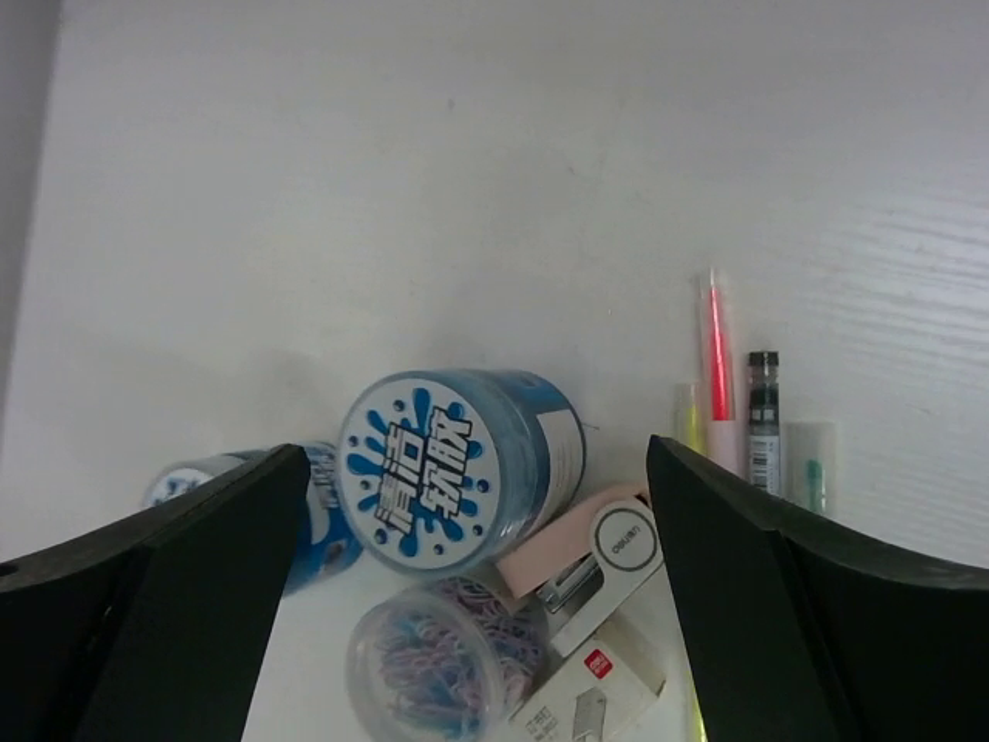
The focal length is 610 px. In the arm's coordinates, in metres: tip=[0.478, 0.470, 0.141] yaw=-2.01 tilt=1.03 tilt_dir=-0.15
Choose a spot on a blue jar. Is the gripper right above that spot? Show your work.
Blue jar: pixel (456, 466)
Where the gripper would land: (541, 448)
Error right in the picture ≈ -0.021 m
Error up in the picture ≈ -0.004 m
Picture right, in the arm's axes = (cos(yaw), sin(yaw)) = (cos(-2.01), sin(-2.01)) = (-0.425, -0.905)
Picture up, in the arm's axes = (-sin(yaw), cos(yaw)) = (0.905, -0.425)
Move = error right × picture right + error up × picture up = -0.021 × (-0.425, -0.905) + (-0.004) × (0.905, -0.425) = (0.005, 0.021) m
Goal = tip + move = (0.478, 0.470) + (0.005, 0.021) = (0.483, 0.491) m
Length of the move = √(0.005² + 0.021²) = 0.022 m
Lined up (within 0.02 m)? 0.022 ≥ 0.02, so no
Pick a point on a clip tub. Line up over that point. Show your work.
Clip tub: pixel (441, 663)
Where the gripper would land: (541, 448)
Error right in the picture ≈ -0.045 m
Error up in the picture ≈ -0.075 m
Picture right, in the arm's axes = (cos(yaw), sin(yaw)) = (cos(-2.01), sin(-2.01)) = (-0.425, -0.905)
Picture up, in the arm's axes = (-sin(yaw), cos(yaw)) = (0.905, -0.425)
Move = error right × picture right + error up × picture up = -0.045 × (-0.425, -0.905) + (-0.075) × (0.905, -0.425) = (-0.049, 0.073) m
Goal = tip + move = (0.478, 0.470) + (-0.049, 0.073) = (0.429, 0.543) m
Length of the move = √((-0.049)² + 0.073²) = 0.088 m
Already lined up (within 0.02 m)? 0.088 ≥ 0.02, so no
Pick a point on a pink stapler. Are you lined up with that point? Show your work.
Pink stapler: pixel (595, 549)
Where the gripper would land: (541, 448)
Error right in the picture ≈ 0.006 m
Error up in the picture ≈ -0.035 m
Picture right, in the arm's axes = (cos(yaw), sin(yaw)) = (cos(-2.01), sin(-2.01)) = (-0.425, -0.905)
Picture up, in the arm's axes = (-sin(yaw), cos(yaw)) = (0.905, -0.425)
Move = error right × picture right + error up × picture up = 0.006 × (-0.425, -0.905) + (-0.035) × (0.905, -0.425) = (-0.034, 0.009) m
Goal = tip + move = (0.478, 0.470) + (-0.034, 0.009) = (0.444, 0.479) m
Length of the move = √((-0.034)² + 0.009²) = 0.035 m
Lined up (within 0.02 m)? 0.035 ≥ 0.02, so no
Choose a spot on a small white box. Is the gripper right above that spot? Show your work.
Small white box: pixel (595, 693)
Where the gripper would land: (541, 448)
Error right in the picture ≈ -0.001 m
Error up in the picture ≈ -0.090 m
Picture right, in the arm's axes = (cos(yaw), sin(yaw)) = (cos(-2.01), sin(-2.01)) = (-0.425, -0.905)
Picture up, in the arm's axes = (-sin(yaw), cos(yaw)) = (0.905, -0.425)
Move = error right × picture right + error up × picture up = -0.001 × (-0.425, -0.905) + (-0.090) × (0.905, -0.425) = (-0.081, 0.039) m
Goal = tip + move = (0.478, 0.470) + (-0.081, 0.039) = (0.397, 0.509) m
Length of the move = √((-0.081)² + 0.039²) = 0.090 m
Lined up (within 0.02 m)? 0.090 ≥ 0.02, so no
